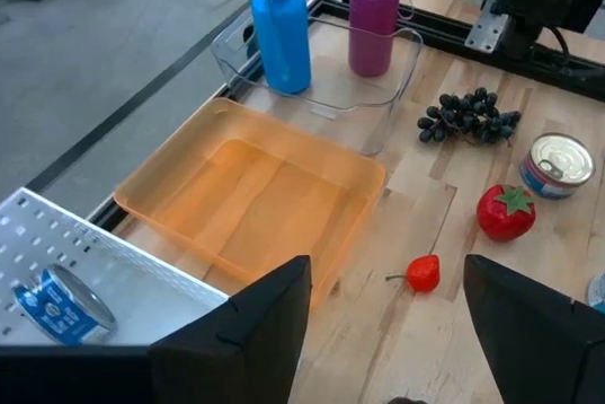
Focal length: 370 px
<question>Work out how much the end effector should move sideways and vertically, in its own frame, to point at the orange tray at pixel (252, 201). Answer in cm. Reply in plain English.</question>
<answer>The alignment correction needed for the orange tray at pixel (252, 201) in the end effector's frame is 14.6 cm to the left and 10.2 cm down.</answer>
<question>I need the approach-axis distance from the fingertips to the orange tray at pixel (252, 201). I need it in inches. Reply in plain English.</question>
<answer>Counting only the direction the gripper points, the orange tray at pixel (252, 201) is ahead of the jaw tips by 13.7 in.</answer>
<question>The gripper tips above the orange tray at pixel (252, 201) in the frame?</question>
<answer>No.</answer>
